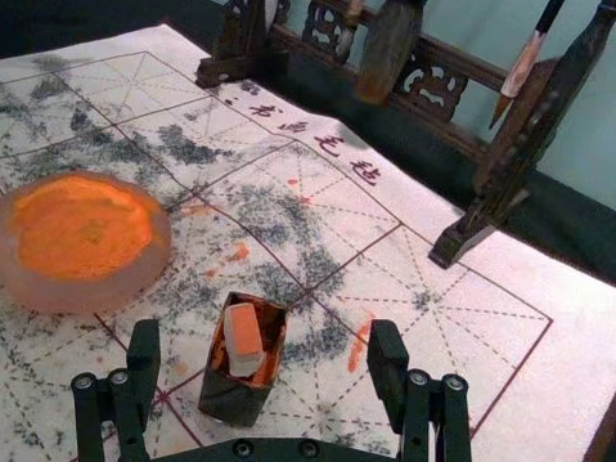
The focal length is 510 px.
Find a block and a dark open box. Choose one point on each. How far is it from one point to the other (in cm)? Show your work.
Block: pixel (242, 341), depth ~ 17.2 cm
Dark open box: pixel (234, 397), depth ~ 19.7 cm
Difference in the image plane ~ 3.0 cm
Depth difference = 19.7 - 17.2 = 2.5 cm
Total distance = sqrt(difference in the image plane**2 + depth difference**2) = sqrt(3.0**2 + 2.5**2) = 3.9 cm
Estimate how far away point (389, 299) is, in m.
0.282
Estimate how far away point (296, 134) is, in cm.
39.7
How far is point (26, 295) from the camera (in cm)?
23.9
